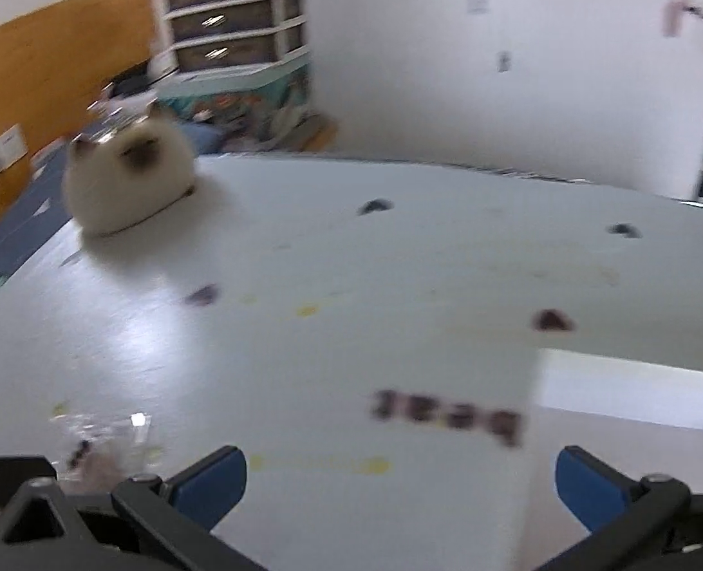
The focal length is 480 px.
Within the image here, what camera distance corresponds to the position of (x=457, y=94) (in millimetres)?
1229

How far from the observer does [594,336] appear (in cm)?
32.1

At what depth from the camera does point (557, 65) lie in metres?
1.074

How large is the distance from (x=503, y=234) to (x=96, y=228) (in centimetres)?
45.4

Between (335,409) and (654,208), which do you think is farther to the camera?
(654,208)

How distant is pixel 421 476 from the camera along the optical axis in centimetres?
25.5

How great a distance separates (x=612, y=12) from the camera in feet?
3.041

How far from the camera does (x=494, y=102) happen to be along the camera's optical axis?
1.202m

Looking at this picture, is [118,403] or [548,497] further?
[118,403]

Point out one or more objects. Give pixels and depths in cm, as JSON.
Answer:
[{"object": "tabletop", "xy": [447, 416], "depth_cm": 28.5}, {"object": "open white box", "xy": [685, 394], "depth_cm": 23.2}]

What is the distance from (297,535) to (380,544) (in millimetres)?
46

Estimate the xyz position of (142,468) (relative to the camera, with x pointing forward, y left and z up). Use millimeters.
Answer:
(275, 139, -114)

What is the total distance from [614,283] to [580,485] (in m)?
0.315

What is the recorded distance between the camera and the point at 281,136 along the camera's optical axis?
122.2cm

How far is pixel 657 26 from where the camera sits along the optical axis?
0.897m

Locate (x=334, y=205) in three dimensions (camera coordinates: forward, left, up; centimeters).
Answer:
(50.1, 1.9, 8.4)

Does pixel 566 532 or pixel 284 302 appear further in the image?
pixel 284 302
